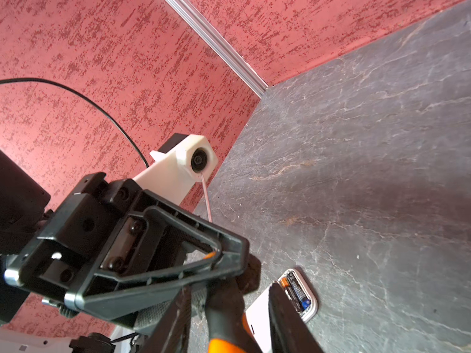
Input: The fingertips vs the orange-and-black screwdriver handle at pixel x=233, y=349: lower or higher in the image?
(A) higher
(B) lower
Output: A
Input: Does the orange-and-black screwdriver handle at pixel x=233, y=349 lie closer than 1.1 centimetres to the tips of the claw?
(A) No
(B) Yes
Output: A
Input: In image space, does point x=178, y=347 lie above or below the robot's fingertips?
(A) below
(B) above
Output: A
